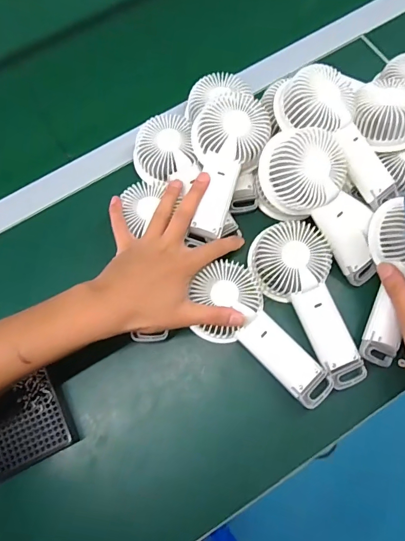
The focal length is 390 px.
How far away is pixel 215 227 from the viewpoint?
1.377 feet

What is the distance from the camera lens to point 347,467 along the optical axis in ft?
3.19

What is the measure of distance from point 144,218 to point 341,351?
251mm

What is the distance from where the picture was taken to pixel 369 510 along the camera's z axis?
0.94 metres

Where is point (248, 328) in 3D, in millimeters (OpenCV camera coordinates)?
(47, 60, 403)

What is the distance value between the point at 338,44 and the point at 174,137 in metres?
0.29

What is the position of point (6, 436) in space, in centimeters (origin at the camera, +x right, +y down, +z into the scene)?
(-19.4, 16.3, 37.9)

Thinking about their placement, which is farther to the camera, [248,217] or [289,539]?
[289,539]

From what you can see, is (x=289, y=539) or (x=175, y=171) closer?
(x=175, y=171)

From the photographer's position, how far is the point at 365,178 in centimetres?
43.8

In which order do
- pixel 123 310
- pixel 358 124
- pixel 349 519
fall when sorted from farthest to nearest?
pixel 349 519
pixel 358 124
pixel 123 310

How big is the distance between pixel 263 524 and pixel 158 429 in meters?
0.75

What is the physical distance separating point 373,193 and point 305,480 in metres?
0.83

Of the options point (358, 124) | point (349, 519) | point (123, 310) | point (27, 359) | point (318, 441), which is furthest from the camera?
point (349, 519)

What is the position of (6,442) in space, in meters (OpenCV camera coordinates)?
(-0.193, 0.169, 0.378)

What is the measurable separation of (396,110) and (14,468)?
0.54 m

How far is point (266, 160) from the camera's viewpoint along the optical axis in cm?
41.2

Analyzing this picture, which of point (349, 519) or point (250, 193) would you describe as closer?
point (250, 193)

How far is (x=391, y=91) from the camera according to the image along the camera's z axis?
0.46 m

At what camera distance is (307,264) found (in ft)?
1.36

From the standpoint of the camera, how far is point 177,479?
399 mm

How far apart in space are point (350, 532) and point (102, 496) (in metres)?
0.83

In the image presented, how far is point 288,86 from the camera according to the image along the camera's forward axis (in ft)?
1.44
